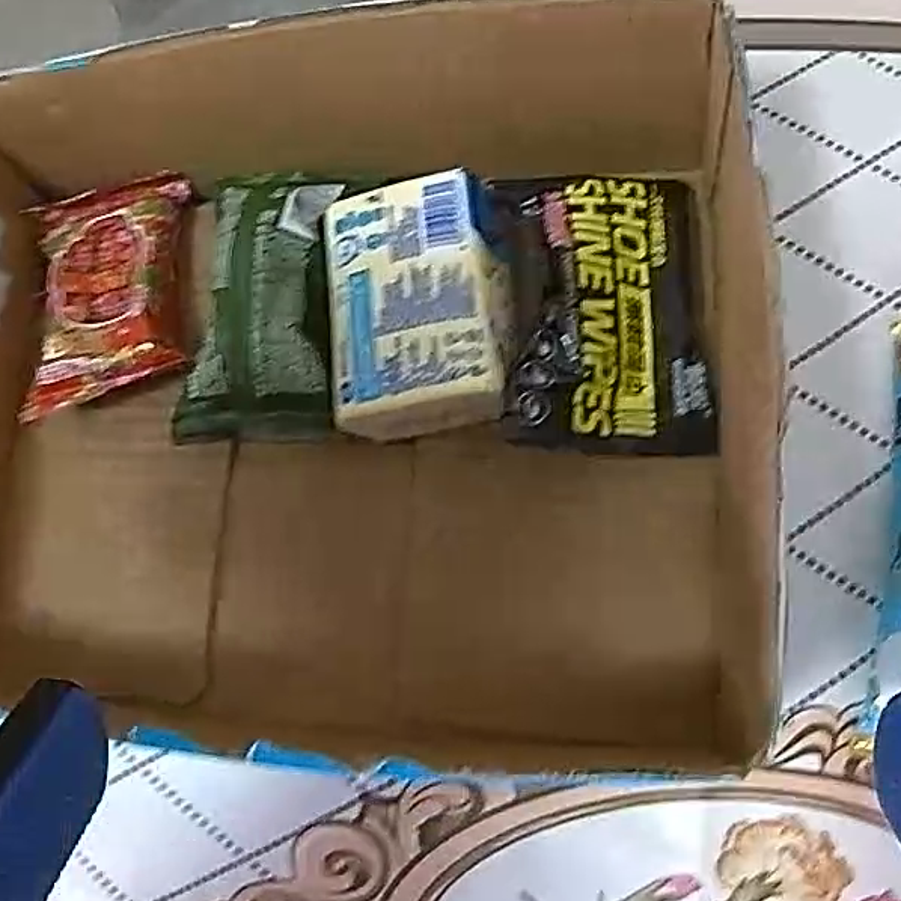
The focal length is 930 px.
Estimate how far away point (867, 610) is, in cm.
32.9
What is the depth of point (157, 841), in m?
0.35
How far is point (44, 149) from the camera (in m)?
0.38
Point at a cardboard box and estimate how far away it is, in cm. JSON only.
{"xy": [457, 600], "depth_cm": 34.6}
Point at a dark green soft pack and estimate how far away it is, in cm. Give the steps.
Position in the image: (264, 375)
Edge pixels: (251, 438), (264, 176)
Apparent span = √((264 - 251)² + (438 - 176)²) = 262 px
True span ≈ 10.8 cm
Depth = focal length · true span / apparent span = 930 · 10.8 / 262 = 38.3 cm
